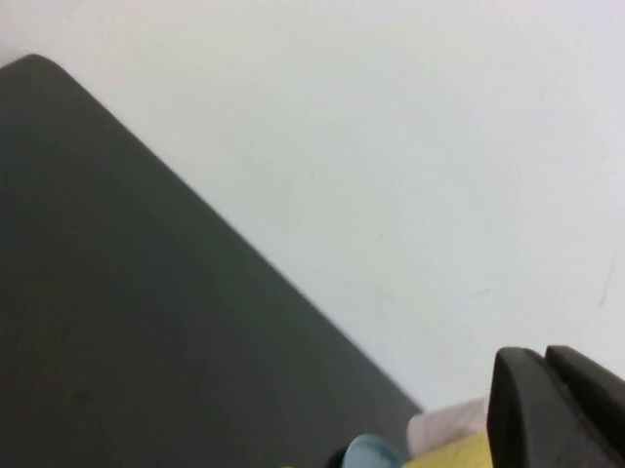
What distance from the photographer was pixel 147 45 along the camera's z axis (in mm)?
565

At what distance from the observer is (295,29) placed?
1.844 ft

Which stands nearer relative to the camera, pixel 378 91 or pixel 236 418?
pixel 236 418

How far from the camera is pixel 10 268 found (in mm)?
372

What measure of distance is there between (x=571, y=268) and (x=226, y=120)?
444 mm

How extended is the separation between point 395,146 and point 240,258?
206 millimetres

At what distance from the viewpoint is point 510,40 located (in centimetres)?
57.0

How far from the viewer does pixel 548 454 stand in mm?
77

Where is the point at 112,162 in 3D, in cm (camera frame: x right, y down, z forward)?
(-18.4, -7.1, 54.3)

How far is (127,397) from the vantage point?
389mm

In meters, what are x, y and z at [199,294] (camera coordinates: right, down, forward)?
(-0.103, 0.050, 0.533)

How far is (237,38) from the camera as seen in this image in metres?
0.565

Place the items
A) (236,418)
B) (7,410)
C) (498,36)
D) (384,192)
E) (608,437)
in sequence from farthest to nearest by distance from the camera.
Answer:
(384,192), (498,36), (236,418), (7,410), (608,437)

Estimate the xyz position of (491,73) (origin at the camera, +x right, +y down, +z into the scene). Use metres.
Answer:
(0.174, -0.164, 0.587)

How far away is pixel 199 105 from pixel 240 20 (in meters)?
0.094

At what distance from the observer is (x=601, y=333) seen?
780 mm

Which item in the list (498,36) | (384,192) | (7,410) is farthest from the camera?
(384,192)

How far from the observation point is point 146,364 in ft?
1.389

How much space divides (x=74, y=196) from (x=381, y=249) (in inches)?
14.28

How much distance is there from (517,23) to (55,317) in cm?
47.2

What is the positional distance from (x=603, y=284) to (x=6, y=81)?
2.222 feet

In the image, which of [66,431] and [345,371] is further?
[345,371]

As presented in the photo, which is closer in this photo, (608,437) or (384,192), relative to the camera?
(608,437)
